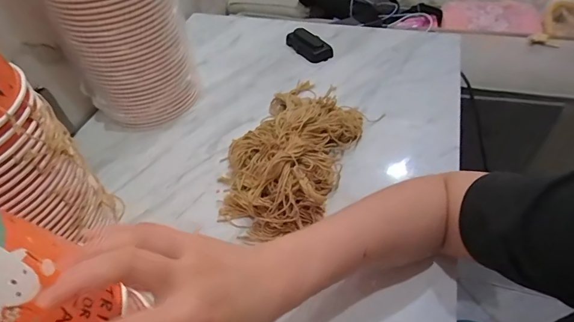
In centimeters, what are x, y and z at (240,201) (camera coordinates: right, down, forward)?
(-5.9, 5.2, 49.0)

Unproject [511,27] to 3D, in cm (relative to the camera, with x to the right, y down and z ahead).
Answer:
(55.7, -33.1, 94.3)

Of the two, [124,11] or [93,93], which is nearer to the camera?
[124,11]

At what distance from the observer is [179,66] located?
23.32 inches

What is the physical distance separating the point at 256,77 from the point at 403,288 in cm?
46.9

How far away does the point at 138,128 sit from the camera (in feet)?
2.045

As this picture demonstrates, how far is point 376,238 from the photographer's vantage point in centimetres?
34.5

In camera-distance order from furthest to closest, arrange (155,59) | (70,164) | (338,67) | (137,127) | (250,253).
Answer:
(338,67) > (137,127) > (155,59) > (70,164) > (250,253)

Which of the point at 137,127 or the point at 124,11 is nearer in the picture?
the point at 124,11

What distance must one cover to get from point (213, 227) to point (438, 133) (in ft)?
1.188

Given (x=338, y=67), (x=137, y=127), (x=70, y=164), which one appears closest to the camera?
(x=70, y=164)

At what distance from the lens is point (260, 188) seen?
0.475m

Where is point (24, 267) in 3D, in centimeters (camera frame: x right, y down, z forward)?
(-16.4, 6.7, 23.7)

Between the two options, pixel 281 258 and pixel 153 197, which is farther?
pixel 153 197

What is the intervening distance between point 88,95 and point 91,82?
22 mm

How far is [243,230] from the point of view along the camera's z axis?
1.551 feet

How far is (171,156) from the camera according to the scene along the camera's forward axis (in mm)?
575

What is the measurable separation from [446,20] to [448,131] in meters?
0.629

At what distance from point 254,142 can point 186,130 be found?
14.6 cm

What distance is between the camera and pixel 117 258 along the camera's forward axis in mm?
221

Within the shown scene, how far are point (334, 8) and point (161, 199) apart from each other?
720 millimetres

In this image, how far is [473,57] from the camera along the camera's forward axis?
2.585 ft

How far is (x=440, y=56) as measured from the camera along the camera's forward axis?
2.382 ft
